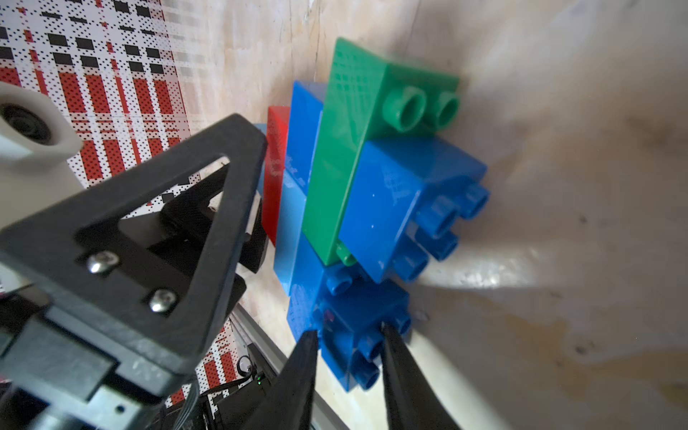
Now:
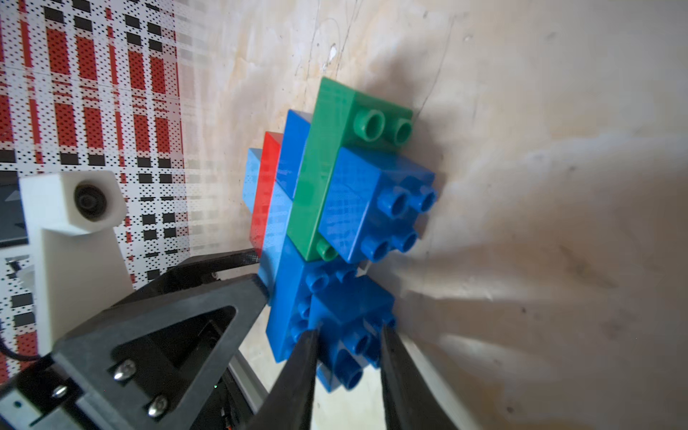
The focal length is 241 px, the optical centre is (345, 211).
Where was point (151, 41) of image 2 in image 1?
[151, 65]
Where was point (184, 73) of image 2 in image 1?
[187, 90]
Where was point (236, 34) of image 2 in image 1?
[220, 25]
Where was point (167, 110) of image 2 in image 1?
[177, 129]
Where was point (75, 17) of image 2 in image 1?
[81, 57]
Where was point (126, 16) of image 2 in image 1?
[125, 46]
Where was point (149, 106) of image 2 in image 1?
[160, 128]
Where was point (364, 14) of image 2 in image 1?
out of view
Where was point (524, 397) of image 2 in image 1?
[598, 331]
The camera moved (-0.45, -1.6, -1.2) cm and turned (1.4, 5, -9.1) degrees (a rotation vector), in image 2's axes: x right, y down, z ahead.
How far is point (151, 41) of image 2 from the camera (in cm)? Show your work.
In image 1: (151, 65)
Lens distortion: small, but non-square pixels can throw off triangulation
Depth ≈ 50.8 cm
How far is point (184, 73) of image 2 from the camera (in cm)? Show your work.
In image 1: (187, 90)
Lens distortion: small, but non-square pixels can throw off triangulation
Depth ≈ 44.3 cm
